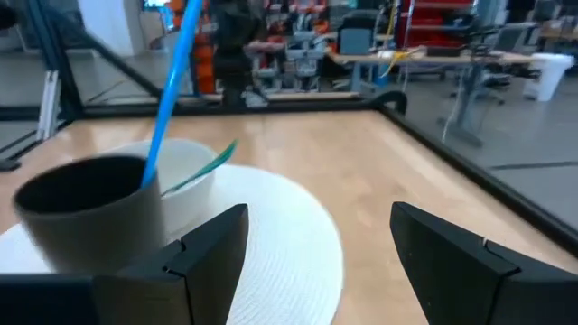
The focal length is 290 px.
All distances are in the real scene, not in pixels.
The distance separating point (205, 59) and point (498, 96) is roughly 361 centimeters.
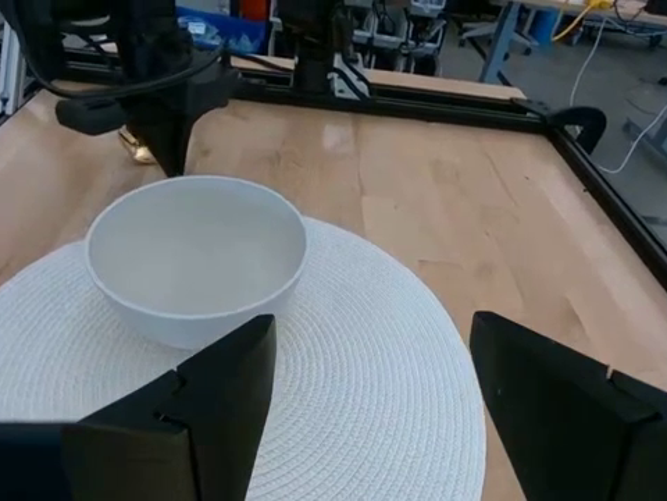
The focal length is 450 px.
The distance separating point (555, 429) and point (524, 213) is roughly 47 centimeters.
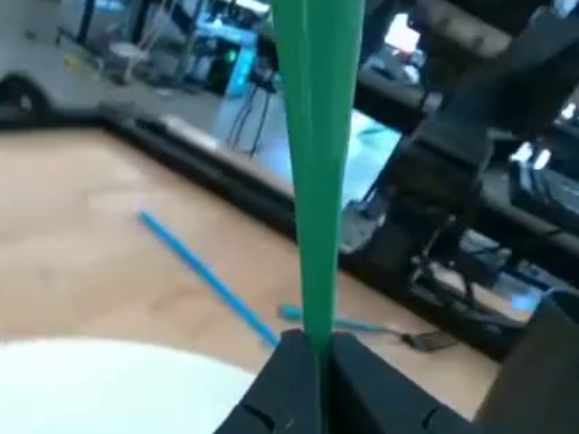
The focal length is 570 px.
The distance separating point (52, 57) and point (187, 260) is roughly 418 centimeters.
